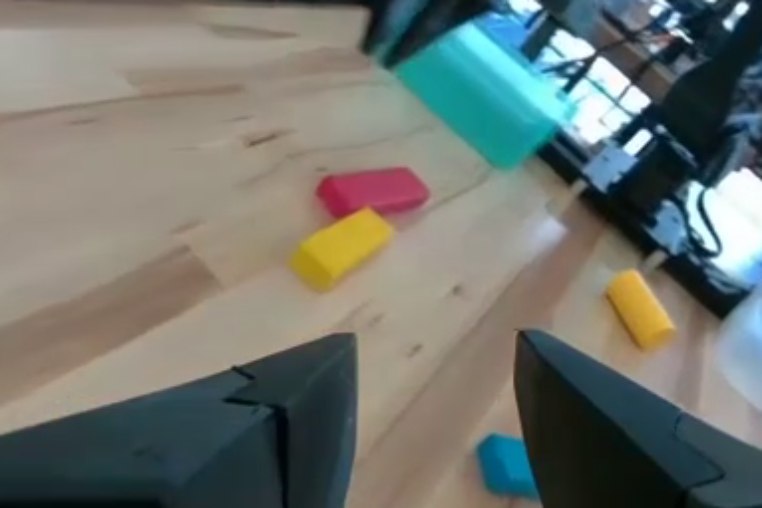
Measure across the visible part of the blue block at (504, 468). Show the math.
Actual size ≈ 2.8 cm
Edge pixels: (496, 435), (512, 495)
Size in the image = sqrt((512 - 496)^2 + (495 - 435)^2) = 62 px
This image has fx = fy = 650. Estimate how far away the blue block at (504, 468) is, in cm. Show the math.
Distance = focal length * actual size / size in the image = 650 * 2.8 / 62 = 29.4 cm
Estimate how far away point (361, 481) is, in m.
0.27
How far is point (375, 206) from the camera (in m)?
0.41
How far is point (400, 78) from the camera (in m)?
0.61
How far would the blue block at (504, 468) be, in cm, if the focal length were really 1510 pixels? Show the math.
Distance = focal length * actual size / size in the image = 1510 * 2.8 / 62 = 68.2 cm
